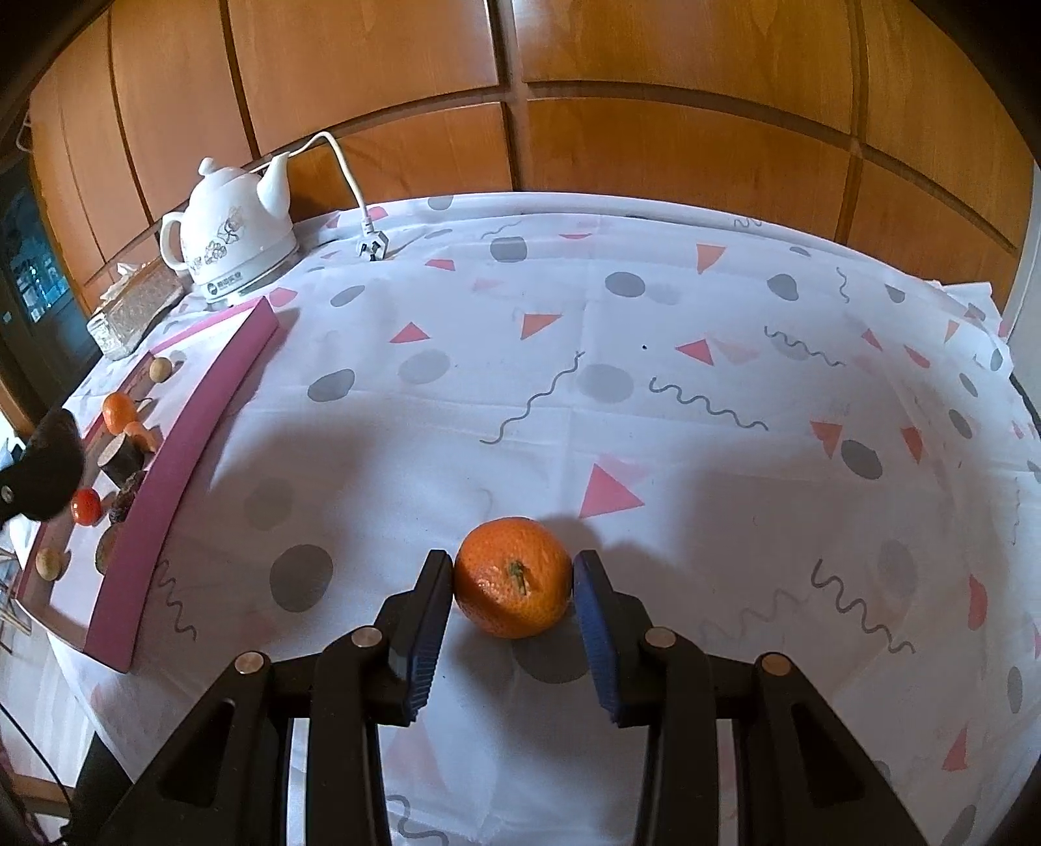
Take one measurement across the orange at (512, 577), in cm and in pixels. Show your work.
Actual size ≈ 3.7 cm
Opposite edges: (512, 517), (512, 638)
Apparent size = 638 - 517 = 121 px
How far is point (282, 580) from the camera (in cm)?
14.2
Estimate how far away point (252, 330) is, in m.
0.26
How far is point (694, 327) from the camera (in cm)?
23.9
